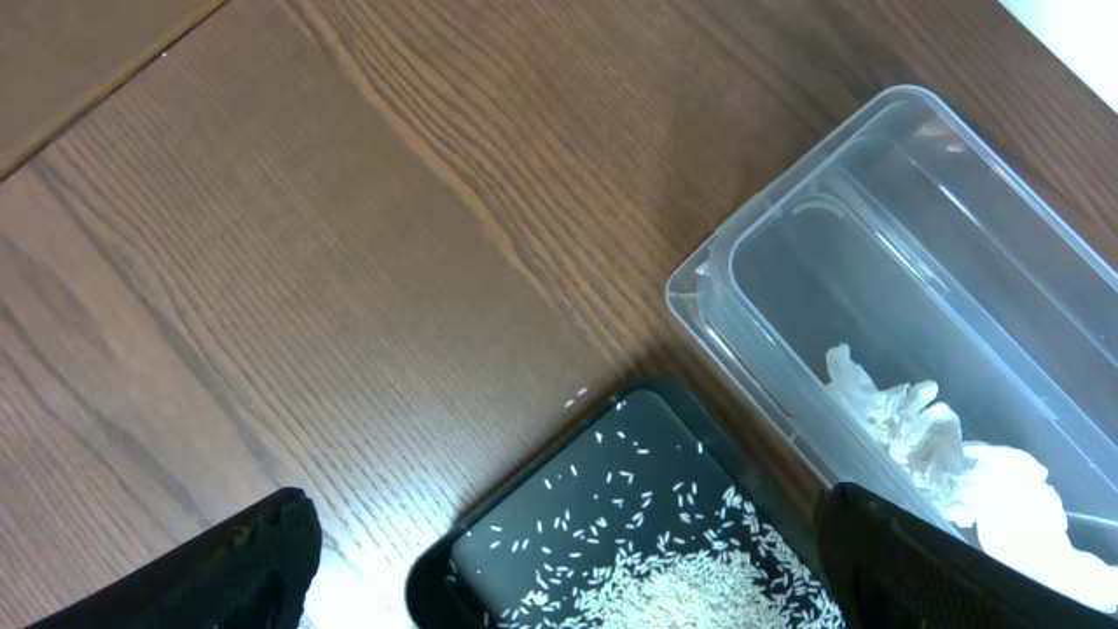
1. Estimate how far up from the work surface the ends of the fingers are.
About 25.2 cm
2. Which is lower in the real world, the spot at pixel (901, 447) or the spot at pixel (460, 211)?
The spot at pixel (460, 211)
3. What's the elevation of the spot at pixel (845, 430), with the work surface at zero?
About 1.7 cm
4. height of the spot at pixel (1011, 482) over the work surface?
About 4.6 cm
